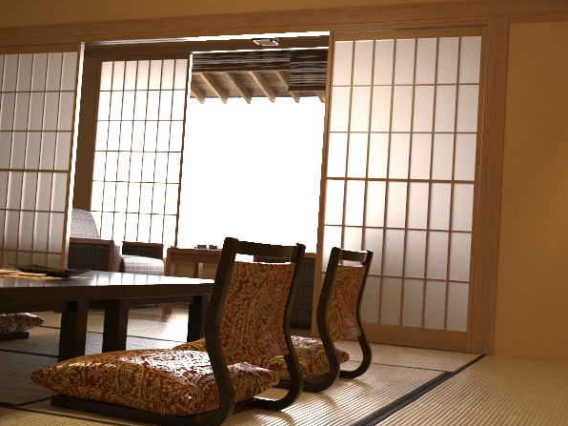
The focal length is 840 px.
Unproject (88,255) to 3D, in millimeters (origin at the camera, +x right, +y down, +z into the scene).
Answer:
(-1476, 323, 6342)

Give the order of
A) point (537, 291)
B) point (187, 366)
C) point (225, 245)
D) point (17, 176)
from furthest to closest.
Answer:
point (17, 176)
point (537, 291)
point (187, 366)
point (225, 245)

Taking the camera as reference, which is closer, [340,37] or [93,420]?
[93,420]

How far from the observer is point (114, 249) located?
20.6 feet

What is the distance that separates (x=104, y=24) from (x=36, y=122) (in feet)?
14.1

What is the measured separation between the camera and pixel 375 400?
3059mm

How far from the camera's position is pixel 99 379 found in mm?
2477

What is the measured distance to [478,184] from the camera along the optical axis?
5.00 m

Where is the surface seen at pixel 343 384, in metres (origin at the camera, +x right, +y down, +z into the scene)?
(0.24, 0.69, 3.40)

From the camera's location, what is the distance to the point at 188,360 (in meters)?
2.61

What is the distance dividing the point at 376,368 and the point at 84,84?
5118 mm

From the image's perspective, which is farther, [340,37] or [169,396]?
[340,37]

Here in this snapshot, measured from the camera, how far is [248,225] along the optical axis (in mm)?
14002

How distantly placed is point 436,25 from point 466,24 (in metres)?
0.18

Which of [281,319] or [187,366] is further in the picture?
[281,319]

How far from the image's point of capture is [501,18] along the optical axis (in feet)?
16.4

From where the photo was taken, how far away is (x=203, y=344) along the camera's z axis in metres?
3.32

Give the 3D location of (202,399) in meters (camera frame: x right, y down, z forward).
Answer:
(-0.23, 0.53, 2.41)

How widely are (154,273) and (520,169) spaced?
124 inches

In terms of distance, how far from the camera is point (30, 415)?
7.88 ft

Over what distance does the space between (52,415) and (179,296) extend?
1400 mm

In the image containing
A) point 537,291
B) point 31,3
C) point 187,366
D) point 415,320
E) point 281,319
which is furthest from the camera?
point 415,320

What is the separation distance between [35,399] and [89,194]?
215 inches
